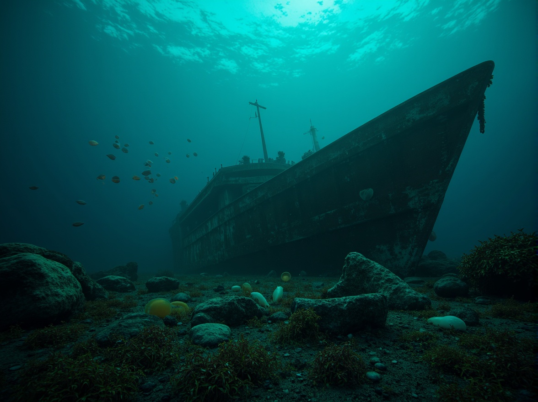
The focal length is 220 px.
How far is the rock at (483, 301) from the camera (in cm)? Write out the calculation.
Endpoints: (474, 299), (491, 301)
True span ≈ 32.5 cm
Span in the image = sqrt((491 - 474)^2 + (301 - 299)^2) = 17 px
Distance = focal length * true span / span in the image = 220 * 32.5 / 17 = 420.6 cm
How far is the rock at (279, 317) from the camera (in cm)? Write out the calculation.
Endpoints: (267, 319), (288, 315)
True span ≈ 36.0 cm
Span in the image = sqrt((288 - 267)^2 + (319 - 315)^2) = 21 px
Distance = focal length * true span / span in the image = 220 * 36.0 / 21 = 377.1 cm
